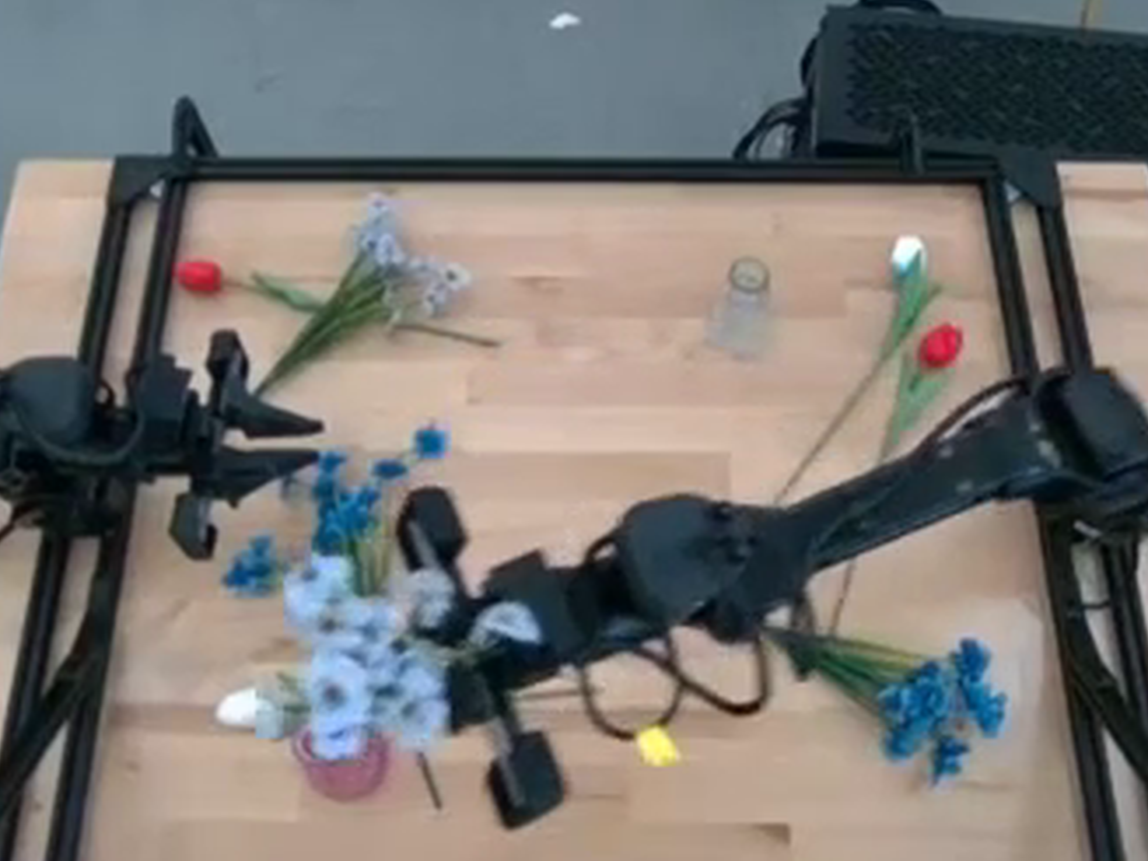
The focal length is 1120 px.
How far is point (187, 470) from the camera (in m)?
0.861
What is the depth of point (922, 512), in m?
0.646
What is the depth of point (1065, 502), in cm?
66.6
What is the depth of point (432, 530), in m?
0.617
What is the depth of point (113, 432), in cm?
85.6
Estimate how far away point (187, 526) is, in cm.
81.1
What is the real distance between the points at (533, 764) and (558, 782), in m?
0.016
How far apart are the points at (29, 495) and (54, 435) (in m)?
0.139
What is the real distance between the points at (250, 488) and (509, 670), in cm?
35.8
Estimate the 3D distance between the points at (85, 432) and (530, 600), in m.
0.431
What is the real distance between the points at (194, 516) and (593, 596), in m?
0.343
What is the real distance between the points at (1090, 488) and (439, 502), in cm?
37.8
